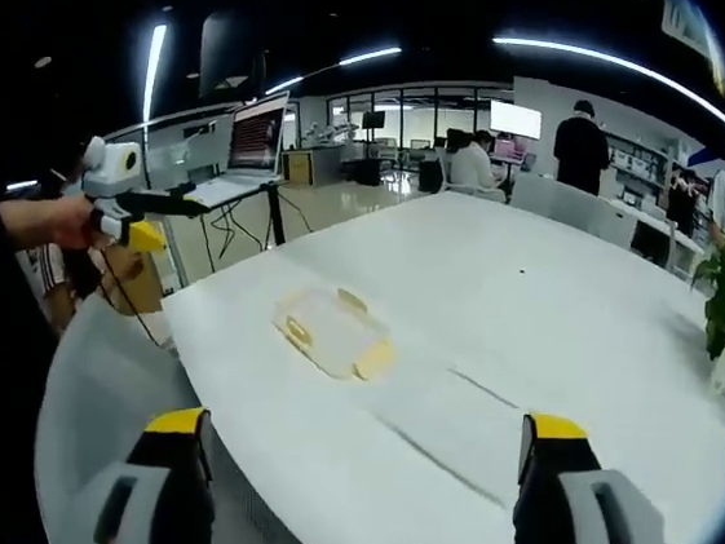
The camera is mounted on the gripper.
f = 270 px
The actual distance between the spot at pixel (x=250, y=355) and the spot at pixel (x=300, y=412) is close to 11.9 cm.
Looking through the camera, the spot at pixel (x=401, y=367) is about 31.8 cm away.
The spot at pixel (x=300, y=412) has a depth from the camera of 26.2 cm.
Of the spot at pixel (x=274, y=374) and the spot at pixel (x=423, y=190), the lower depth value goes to the spot at pixel (x=274, y=374).
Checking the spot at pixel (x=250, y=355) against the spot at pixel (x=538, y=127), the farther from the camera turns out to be the spot at pixel (x=538, y=127).
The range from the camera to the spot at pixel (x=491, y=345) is 34.0 cm.
